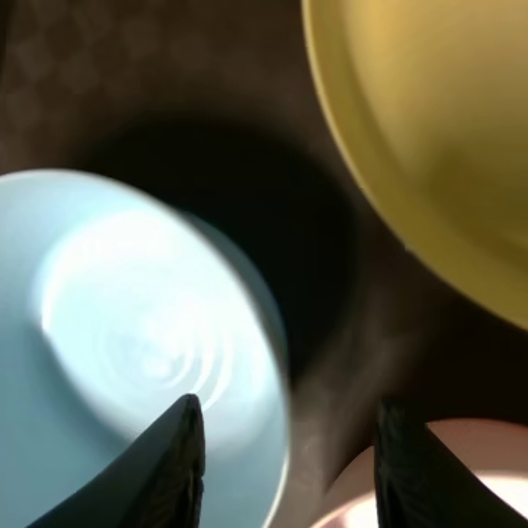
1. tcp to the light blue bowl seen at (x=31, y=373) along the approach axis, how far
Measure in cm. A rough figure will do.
approximately 7 cm
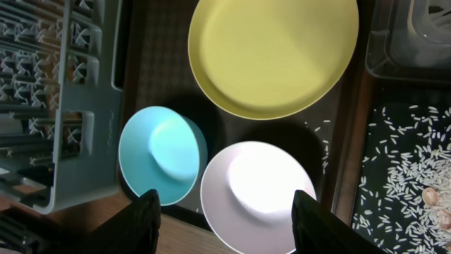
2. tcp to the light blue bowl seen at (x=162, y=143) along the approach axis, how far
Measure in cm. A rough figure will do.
approximately 21 cm
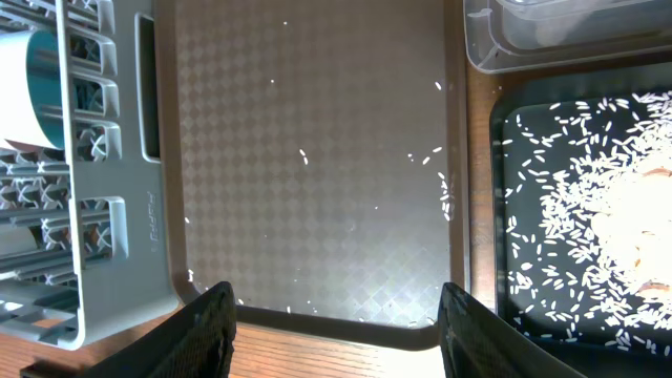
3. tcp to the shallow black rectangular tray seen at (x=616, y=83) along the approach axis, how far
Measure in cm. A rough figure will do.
approximately 15 cm
